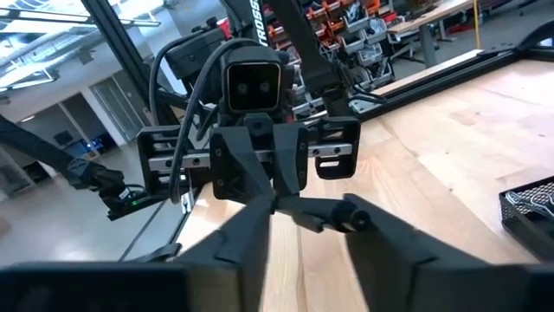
camera-to-spot at <509, 184> distance:
29cm.
farther item, the spot at <306, 241> vs the spot at <6, 256>:
The spot at <6, 256>.
the spot at <241, 122> ↔ the spot at <6, 256> distance:
475cm.
the spot at <86, 44> depth value:
442cm.
camera depth of the spot at <340, 100>:
59cm.
camera range to the spot at <241, 122>:
23cm.
the spot at <210, 168> camera range:
21cm.
distance the spot at <340, 100> to the spot at <509, 184>:
35cm.
